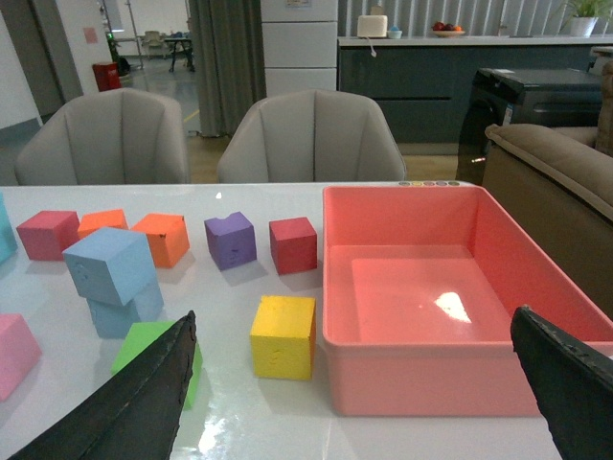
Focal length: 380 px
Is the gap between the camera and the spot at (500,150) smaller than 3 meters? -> Yep
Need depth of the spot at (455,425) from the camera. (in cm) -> 35.6 centimeters
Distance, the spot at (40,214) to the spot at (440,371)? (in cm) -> 63.7 centimeters
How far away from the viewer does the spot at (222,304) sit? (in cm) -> 51.4 centimeters
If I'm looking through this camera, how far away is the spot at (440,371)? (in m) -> 0.321 meters
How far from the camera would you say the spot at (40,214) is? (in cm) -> 61.4 centimeters
